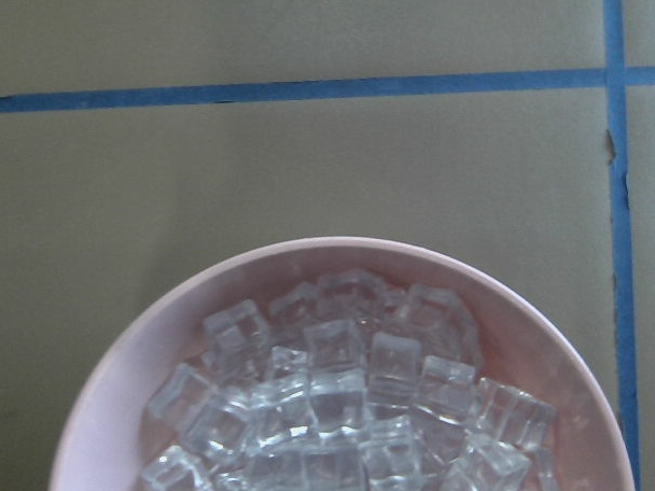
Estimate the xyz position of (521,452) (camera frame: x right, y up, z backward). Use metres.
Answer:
(0.081, -0.086, -0.206)

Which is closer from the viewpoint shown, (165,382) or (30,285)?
(165,382)

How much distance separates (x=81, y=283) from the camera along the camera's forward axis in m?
0.274

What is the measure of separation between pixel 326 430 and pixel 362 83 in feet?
0.587

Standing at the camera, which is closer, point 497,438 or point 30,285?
point 497,438

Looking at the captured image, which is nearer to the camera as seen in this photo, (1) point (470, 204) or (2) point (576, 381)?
(2) point (576, 381)

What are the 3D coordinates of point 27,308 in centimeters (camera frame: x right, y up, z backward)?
(-16.5, -3.5, -27.5)

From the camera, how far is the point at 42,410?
273 millimetres

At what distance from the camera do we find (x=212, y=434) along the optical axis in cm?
21.6

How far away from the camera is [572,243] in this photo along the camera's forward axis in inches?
10.49

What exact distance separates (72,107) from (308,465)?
226 mm

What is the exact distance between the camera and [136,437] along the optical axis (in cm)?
21.4

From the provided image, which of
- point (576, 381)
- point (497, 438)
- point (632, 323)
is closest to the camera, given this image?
point (576, 381)

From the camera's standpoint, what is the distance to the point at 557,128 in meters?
0.268

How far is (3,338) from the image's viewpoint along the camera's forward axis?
275 mm

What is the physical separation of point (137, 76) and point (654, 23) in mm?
284

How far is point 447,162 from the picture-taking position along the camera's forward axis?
270 mm

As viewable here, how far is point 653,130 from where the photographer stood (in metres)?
0.267

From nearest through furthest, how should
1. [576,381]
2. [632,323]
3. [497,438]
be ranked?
[576,381] < [497,438] < [632,323]

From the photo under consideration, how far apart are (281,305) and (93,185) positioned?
136 mm

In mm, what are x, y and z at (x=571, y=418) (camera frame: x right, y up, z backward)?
(92, -65, -186)

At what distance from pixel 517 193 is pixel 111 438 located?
22.6 centimetres
